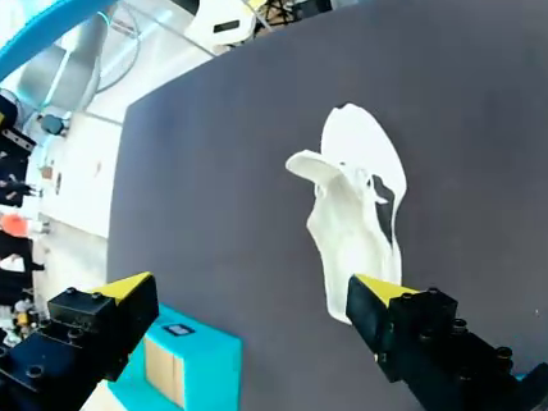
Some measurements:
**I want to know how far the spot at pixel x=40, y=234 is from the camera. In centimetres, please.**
The depth is 430 centimetres.

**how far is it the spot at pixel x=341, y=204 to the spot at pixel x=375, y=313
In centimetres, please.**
About 24 centimetres.

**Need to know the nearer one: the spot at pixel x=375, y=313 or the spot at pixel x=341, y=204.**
The spot at pixel x=375, y=313 is nearer the lens.

